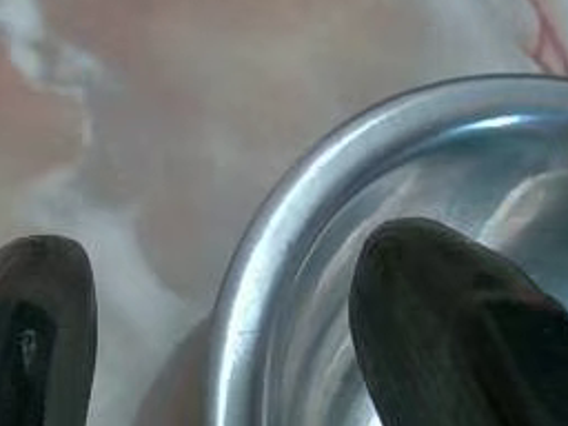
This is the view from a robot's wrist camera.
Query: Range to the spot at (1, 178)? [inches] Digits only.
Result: 6.5
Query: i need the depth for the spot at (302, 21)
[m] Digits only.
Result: 0.206
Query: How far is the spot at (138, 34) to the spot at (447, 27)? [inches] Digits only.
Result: 2.9
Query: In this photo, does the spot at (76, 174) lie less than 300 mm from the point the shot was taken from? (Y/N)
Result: Y
